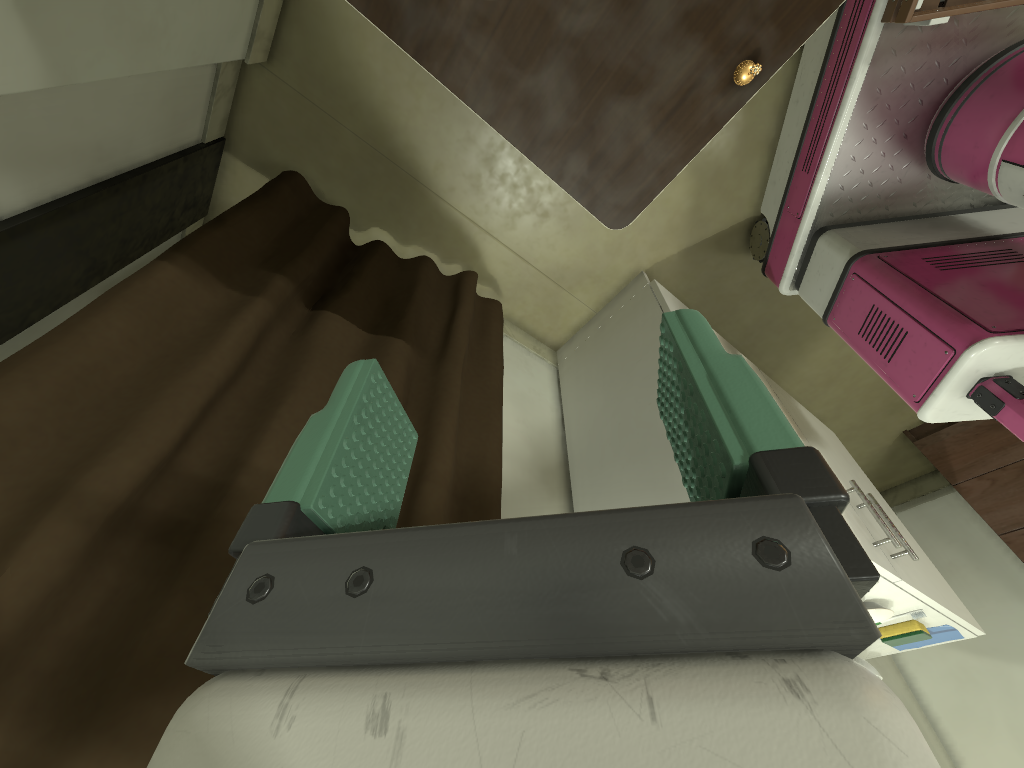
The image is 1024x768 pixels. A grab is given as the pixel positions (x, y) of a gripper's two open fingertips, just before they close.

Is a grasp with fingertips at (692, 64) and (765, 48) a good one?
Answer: No

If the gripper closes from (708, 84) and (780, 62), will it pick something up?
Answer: Yes

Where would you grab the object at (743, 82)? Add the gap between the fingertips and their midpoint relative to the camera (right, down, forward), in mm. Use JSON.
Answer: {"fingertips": [[720, 80], [767, 65]], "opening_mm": 36, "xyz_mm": [195, -261, 340]}

